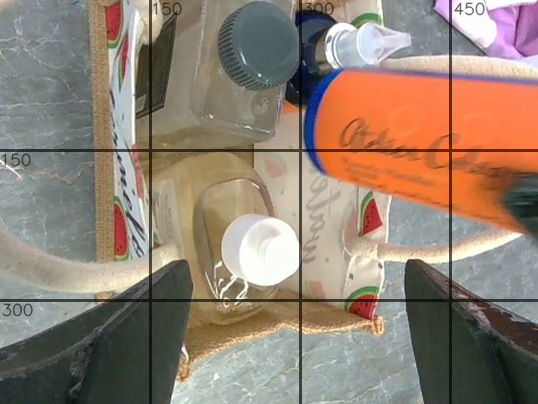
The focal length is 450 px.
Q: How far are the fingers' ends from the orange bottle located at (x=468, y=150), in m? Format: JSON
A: {"value_m": 0.074}
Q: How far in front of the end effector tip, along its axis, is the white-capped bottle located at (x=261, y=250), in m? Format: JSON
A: {"value_m": 0.029}
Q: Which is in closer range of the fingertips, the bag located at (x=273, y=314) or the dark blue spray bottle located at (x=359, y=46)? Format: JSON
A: {"value": "bag"}
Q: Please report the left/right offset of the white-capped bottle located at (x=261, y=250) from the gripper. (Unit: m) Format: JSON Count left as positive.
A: {"left_m": 0.015}
